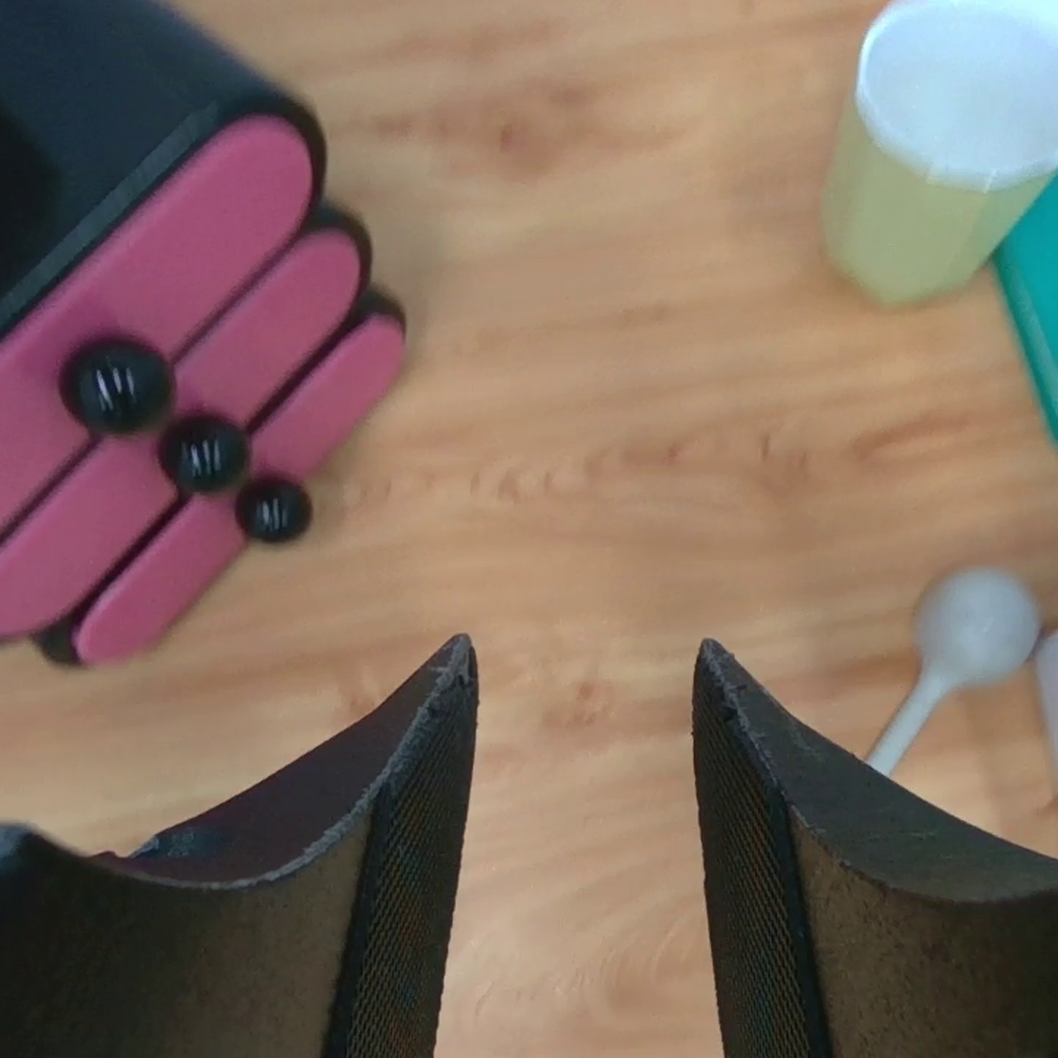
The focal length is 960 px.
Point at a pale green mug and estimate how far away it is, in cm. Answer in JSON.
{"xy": [970, 112], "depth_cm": 38.5}
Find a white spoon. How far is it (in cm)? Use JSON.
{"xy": [977, 614], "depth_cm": 37.2}
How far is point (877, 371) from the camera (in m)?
0.43
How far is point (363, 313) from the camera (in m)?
0.38
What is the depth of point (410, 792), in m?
0.09
